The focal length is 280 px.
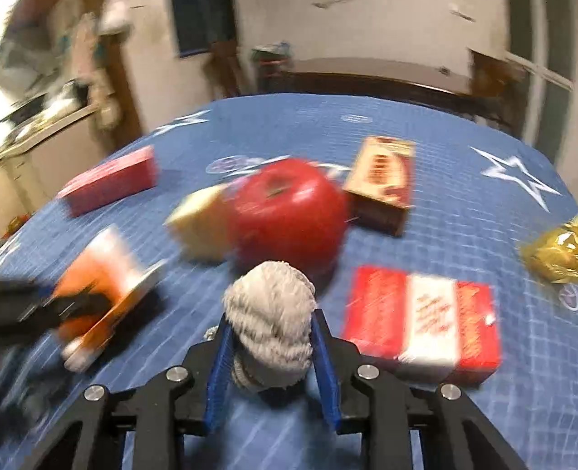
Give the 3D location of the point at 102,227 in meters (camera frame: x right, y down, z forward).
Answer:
(-0.200, -0.011, 0.251)

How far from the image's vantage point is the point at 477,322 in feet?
0.391

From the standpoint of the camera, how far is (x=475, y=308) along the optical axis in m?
0.126

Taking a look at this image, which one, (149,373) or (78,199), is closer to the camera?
(149,373)

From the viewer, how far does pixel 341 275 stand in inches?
7.12

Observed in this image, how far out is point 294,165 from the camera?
16.7 centimetres

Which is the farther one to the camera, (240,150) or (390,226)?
(240,150)

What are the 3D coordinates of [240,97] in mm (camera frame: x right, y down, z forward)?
(-116, -342, 625)

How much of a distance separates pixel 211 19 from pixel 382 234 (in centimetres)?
211.0

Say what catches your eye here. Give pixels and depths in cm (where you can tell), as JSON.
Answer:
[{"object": "brown carton", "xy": [384, 181], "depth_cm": 22.0}, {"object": "grey crumpled rag", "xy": [271, 318], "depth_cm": 10.2}, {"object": "pale cube", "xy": [203, 222], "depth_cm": 18.1}, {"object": "red apple", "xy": [286, 213], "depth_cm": 14.7}, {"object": "table", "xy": [543, 408]}, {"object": "yellow wrapper", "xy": [561, 249]}]

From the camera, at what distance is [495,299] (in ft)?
0.491

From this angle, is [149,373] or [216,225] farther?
[216,225]

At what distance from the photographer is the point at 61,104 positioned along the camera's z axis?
100.3cm

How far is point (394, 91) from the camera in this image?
774mm

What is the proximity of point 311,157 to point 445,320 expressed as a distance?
0.787 feet

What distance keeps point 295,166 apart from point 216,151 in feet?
0.755

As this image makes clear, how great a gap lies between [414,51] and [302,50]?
848mm

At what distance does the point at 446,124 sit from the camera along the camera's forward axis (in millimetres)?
406
